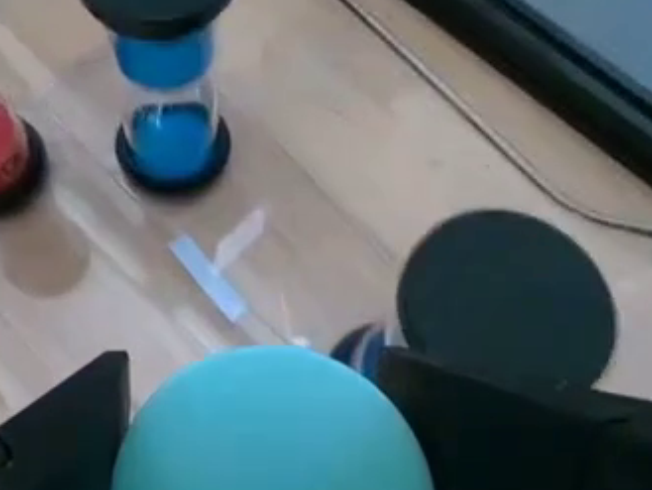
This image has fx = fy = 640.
From the viewpoint of this photo, the spot at pixel column 88, row 371 is 8.9 cm away.
Of the spot at pixel column 468, row 254 and the spot at pixel column 121, row 479, the one in front from the camera's view is the spot at pixel column 121, row 479.
The picture puts the spot at pixel column 502, row 191 at a depth of 28.3 cm.
